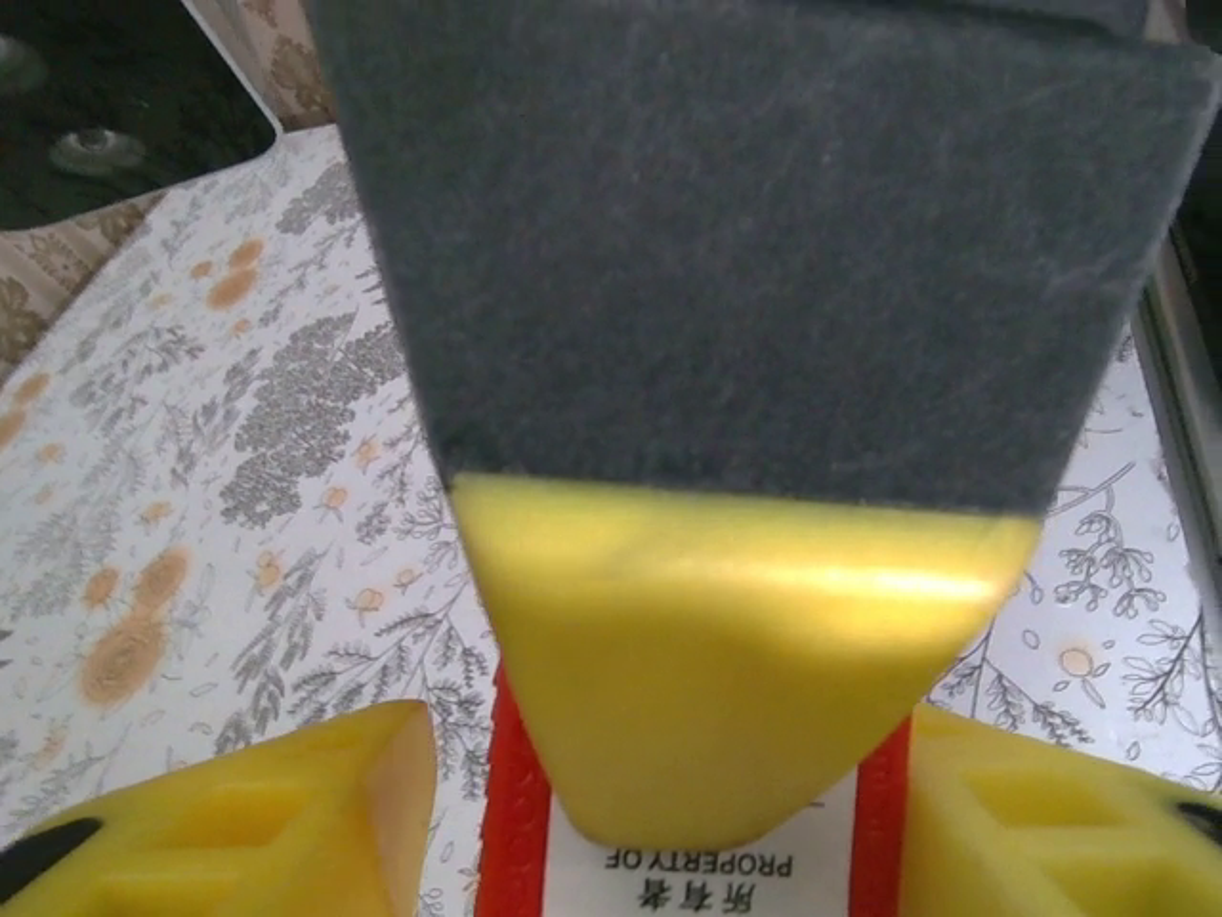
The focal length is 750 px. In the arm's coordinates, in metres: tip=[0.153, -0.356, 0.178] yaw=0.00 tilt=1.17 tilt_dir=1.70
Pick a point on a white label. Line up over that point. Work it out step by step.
White label: at (716, 872)
Going straight down, the gripper lands: below the image
Error right in the image ~ 0.012 m
Error up in the image ~ -0.019 m, ignoring height (the point only appears above the landing spot because of the viewpoint)
Image right, in the arm's axes = (cos(yaw), sin(yaw)) = (cos(0.00), sin(0.00)) = (1.000, 0.000)
Image up, in the arm's axes = (-sin(yaw), cos(yaw)) = (0.000, 1.000)
Move = error right * image right + error up * image up = 0.012 * (1.000, 0.000) + (-0.019) * (0.000, 1.000) = (0.012, -0.019) m
New position = tip + move = (0.153, -0.356) + (0.012, -0.019) = (0.165, -0.375) m
Distance to move = sqrt(0.012**2 + (-0.019)**2) = 0.022 m
Lined up before the move (within 0.02 m)? 0.022 >= 0.02, so no
